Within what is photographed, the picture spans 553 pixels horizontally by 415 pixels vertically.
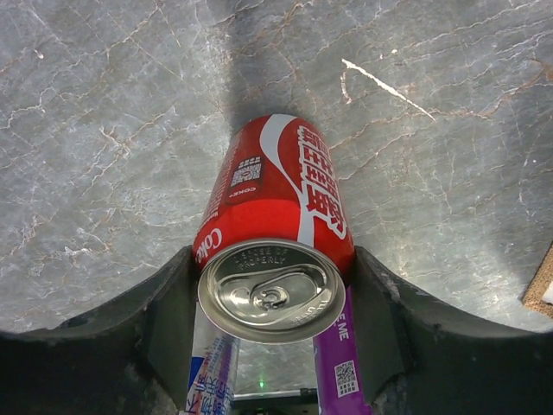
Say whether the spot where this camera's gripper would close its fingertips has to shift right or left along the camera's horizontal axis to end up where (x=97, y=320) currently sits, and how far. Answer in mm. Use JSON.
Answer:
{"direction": "left", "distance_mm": 37}

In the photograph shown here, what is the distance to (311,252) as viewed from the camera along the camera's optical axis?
0.113 metres

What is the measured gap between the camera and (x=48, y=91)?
0.634ft

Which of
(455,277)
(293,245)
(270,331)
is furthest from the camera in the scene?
(455,277)

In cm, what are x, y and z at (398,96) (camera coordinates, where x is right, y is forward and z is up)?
(6.8, 19.4, 6.4)

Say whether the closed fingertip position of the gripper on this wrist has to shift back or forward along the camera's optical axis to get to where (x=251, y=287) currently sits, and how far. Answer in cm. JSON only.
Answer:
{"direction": "back", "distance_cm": 2.7}

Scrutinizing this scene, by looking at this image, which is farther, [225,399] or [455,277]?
[455,277]

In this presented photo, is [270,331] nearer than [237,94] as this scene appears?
Yes

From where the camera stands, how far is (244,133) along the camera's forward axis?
18.2 cm

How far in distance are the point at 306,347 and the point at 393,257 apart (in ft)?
0.438

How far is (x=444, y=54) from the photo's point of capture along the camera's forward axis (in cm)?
18.2

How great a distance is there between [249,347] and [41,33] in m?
0.292

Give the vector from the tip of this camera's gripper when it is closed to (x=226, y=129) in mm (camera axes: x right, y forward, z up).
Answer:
(-31, 57, 67)

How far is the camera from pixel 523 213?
0.240 meters

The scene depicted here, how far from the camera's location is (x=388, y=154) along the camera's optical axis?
21.5 cm

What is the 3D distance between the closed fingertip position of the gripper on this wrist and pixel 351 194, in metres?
0.100

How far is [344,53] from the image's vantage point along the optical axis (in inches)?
7.16

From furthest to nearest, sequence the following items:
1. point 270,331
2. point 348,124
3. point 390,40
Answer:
point 348,124 > point 390,40 > point 270,331

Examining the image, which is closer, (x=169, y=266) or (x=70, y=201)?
(x=169, y=266)

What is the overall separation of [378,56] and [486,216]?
0.468 feet

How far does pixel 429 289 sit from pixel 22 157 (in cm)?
31.7

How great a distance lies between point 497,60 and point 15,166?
0.990ft

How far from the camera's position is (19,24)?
17.5 centimetres

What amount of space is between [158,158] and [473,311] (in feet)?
0.956

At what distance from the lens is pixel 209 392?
0.687ft

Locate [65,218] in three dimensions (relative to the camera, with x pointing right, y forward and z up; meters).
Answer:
(-0.158, 0.244, -0.008)

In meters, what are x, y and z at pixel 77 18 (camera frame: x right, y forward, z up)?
(-0.106, 0.173, 0.098)
